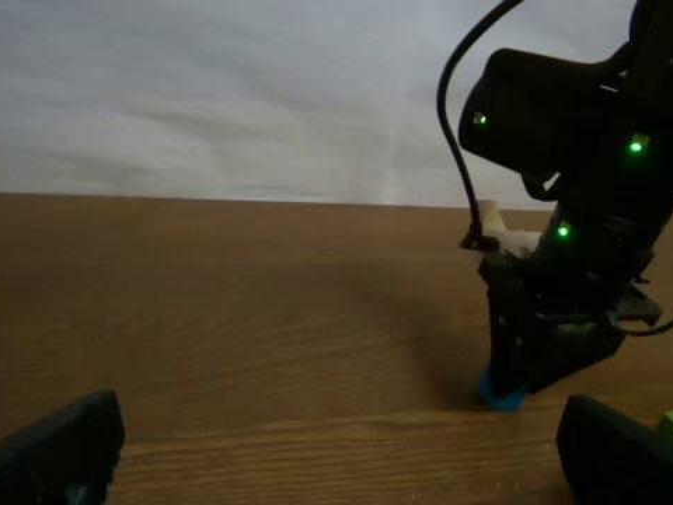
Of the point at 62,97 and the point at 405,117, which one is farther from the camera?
the point at 405,117

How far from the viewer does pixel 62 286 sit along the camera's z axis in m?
0.412

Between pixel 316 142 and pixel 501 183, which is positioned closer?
pixel 316 142

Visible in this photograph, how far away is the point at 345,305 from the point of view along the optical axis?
17.66 inches

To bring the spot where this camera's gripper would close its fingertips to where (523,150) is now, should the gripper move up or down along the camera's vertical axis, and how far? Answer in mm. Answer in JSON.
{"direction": "up", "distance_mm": 95}

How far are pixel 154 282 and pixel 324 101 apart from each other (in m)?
0.316

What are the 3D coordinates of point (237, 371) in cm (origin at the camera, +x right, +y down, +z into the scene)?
(-7.7, 9.2, 35.3)

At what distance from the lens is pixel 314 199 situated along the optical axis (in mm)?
661

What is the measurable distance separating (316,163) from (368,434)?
1.331 ft

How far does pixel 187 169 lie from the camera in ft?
1.958

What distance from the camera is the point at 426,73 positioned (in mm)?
603

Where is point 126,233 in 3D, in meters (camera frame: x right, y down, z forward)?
(-0.237, -0.021, 0.513)

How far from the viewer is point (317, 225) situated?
599mm

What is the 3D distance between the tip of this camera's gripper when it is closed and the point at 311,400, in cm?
25.3

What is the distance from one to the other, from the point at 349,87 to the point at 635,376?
17.82 inches

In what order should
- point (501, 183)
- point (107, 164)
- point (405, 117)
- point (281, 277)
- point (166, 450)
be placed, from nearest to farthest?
point (166, 450) < point (281, 277) < point (107, 164) < point (405, 117) < point (501, 183)

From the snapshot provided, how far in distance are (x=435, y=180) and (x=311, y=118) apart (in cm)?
21.3

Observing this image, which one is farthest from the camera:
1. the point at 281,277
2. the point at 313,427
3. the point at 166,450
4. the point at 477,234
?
the point at 281,277

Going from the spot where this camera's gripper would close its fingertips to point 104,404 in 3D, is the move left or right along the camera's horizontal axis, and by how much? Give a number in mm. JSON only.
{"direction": "left", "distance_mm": 47}

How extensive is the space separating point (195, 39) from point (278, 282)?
301 millimetres

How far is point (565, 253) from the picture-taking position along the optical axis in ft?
0.892

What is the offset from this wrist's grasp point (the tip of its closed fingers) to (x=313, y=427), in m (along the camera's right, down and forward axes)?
(-0.016, 0.086, 0.220)

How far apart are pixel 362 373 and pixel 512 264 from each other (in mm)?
148

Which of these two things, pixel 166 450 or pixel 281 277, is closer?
pixel 166 450

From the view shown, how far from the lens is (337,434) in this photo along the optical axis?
315mm

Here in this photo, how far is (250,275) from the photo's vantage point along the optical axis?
47.2 centimetres

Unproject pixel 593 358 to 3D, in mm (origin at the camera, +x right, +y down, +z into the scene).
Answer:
(165, 68, 289)
